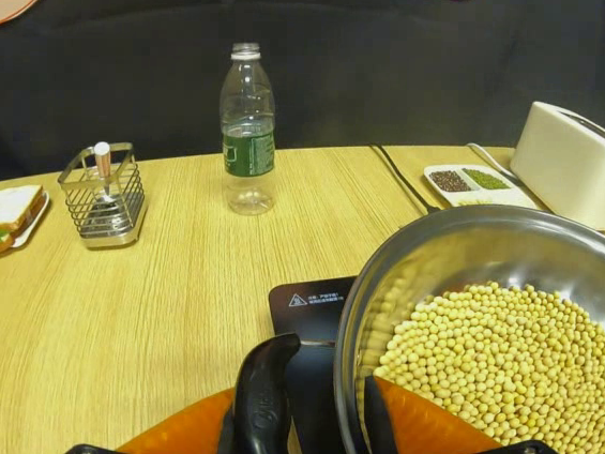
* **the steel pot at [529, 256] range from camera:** 23.8 cm
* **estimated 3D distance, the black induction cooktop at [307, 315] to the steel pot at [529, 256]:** 18.9 cm
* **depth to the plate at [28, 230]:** 36.3 cm
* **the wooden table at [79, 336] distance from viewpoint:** 26.4 cm
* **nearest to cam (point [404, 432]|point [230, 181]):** point [404, 432]
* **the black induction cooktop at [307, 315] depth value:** 24.0 cm
